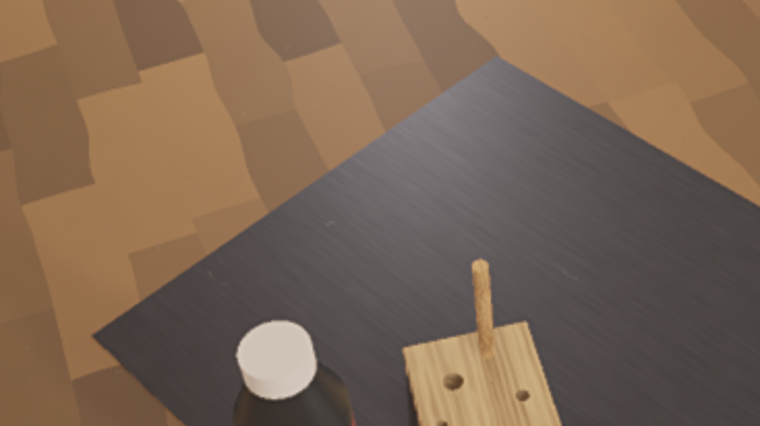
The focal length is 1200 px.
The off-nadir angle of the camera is 45 deg.
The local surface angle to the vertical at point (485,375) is 90 deg.
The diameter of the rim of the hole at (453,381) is 0.4 inches.
